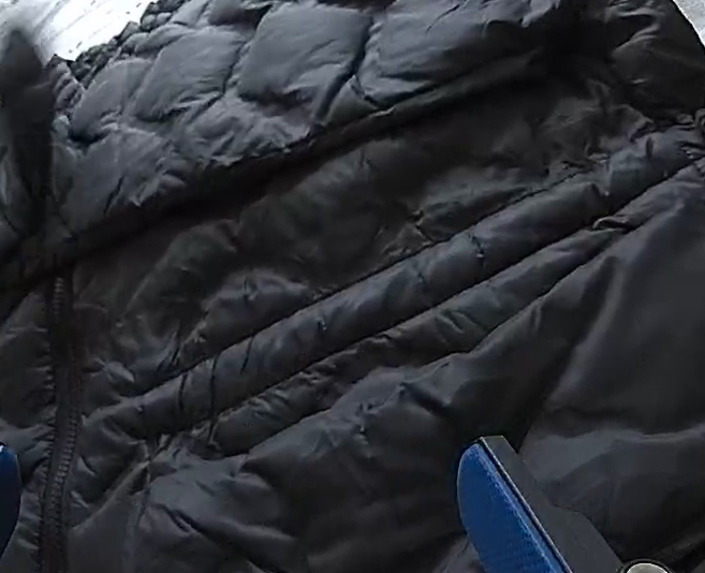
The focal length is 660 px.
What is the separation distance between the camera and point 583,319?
0.17 meters

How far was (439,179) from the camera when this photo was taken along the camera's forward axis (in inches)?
9.85

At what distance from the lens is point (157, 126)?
33.6cm

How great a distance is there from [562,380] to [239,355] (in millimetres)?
129

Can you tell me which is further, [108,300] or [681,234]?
[108,300]

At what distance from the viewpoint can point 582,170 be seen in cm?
22.6

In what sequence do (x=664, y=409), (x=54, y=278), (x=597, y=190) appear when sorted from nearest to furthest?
(x=664, y=409) < (x=597, y=190) < (x=54, y=278)

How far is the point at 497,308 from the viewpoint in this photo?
0.21m

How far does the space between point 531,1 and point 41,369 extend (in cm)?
28.5

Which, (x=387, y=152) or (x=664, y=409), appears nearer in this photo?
(x=664, y=409)

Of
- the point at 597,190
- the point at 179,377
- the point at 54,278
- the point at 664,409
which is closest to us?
the point at 664,409

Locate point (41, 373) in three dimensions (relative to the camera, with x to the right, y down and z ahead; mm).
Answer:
(-153, 45, 302)

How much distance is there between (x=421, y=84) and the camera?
10.23 inches

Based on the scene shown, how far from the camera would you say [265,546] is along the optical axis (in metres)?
0.19

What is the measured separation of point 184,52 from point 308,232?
6.72 inches

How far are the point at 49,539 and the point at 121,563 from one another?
0.178 feet

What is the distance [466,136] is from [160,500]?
0.17 metres

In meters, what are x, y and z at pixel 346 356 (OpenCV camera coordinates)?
(-0.002, 0.024, 0.232)

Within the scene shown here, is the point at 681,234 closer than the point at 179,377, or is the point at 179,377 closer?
the point at 681,234

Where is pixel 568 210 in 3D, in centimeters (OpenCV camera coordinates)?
(7.3, -2.5, 21.4)

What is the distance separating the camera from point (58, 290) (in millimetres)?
326

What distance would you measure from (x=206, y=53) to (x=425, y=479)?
271 millimetres

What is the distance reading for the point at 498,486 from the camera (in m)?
0.10
